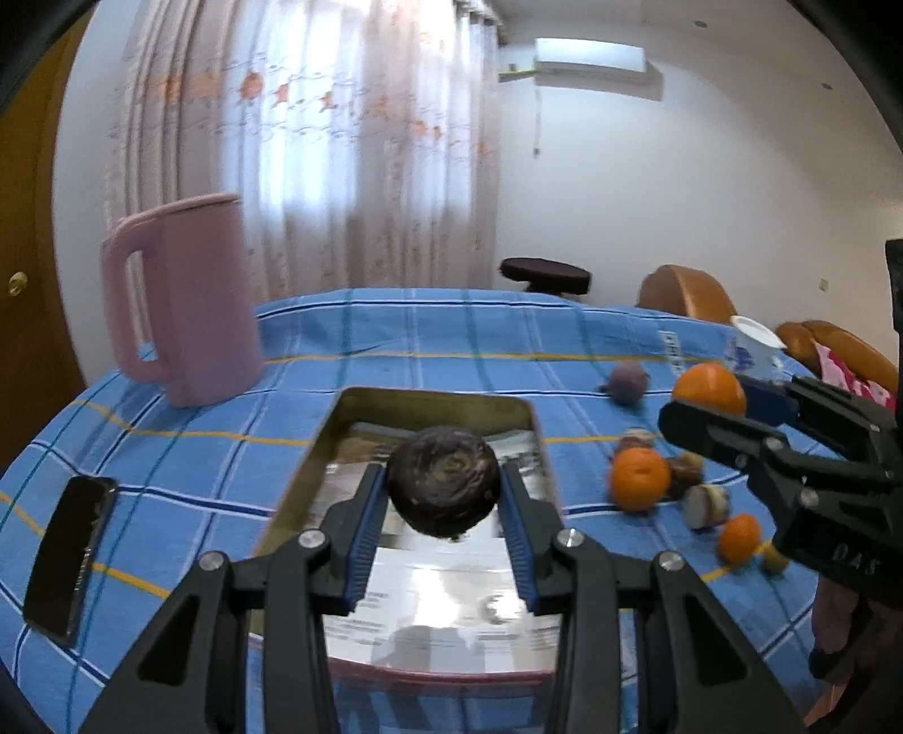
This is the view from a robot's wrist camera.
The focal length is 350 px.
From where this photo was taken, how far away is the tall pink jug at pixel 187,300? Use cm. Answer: 25.8
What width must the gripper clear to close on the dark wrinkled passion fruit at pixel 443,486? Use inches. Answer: 1.5
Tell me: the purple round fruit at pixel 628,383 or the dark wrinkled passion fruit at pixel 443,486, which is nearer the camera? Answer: dark wrinkled passion fruit
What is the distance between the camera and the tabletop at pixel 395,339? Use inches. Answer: 16.4
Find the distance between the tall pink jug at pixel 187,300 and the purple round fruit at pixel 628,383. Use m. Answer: 0.451
